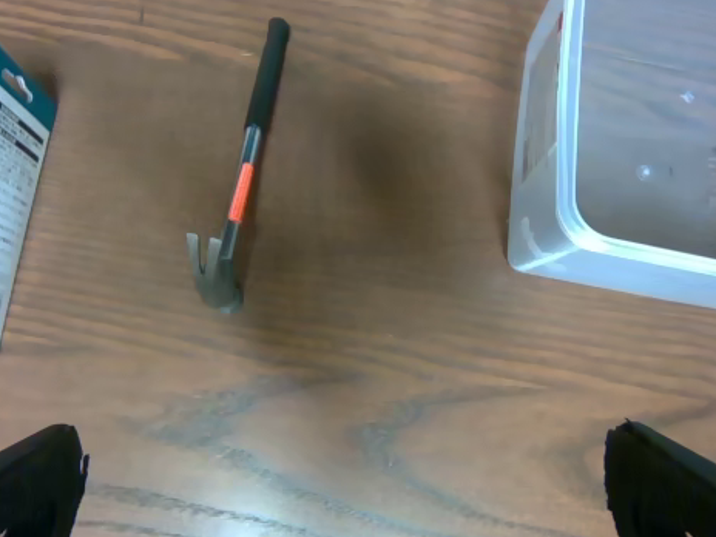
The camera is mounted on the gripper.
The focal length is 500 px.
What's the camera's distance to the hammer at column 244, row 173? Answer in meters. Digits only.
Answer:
0.271
